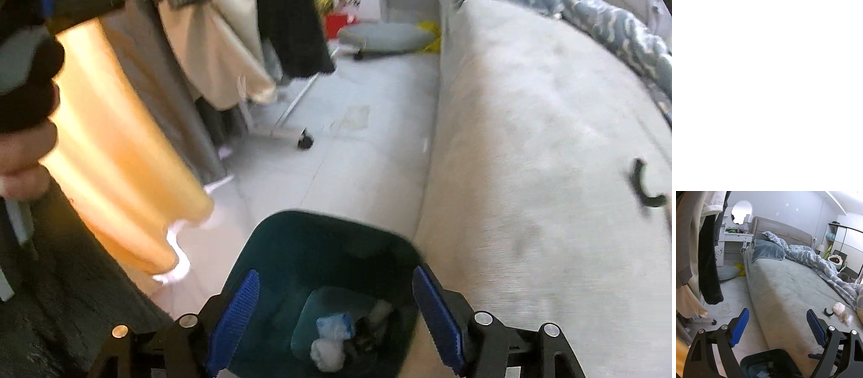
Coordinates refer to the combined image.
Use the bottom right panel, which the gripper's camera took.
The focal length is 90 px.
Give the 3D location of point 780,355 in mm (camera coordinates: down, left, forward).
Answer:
(322, -44, 302)

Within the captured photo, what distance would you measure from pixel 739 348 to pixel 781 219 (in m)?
2.230

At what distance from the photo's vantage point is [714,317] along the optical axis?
0.642 m

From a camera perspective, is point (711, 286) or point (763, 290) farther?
point (763, 290)

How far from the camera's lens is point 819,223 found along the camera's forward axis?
1821 mm

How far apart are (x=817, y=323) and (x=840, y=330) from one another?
1.090 feet

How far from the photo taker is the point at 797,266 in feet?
3.023

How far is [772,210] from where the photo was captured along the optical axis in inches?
54.72

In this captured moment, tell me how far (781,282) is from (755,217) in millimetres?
1537

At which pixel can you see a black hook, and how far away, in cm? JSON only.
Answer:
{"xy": [827, 314], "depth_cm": 32.0}

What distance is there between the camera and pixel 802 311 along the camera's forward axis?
0.343 m

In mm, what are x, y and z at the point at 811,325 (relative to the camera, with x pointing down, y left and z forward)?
(48, -49, 87)

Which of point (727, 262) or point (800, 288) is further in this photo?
point (727, 262)

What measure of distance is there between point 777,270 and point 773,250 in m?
0.485

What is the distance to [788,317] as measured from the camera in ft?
1.135

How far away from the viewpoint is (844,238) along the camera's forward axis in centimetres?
148.8

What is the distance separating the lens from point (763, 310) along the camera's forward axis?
548 millimetres

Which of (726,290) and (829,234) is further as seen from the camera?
(829,234)
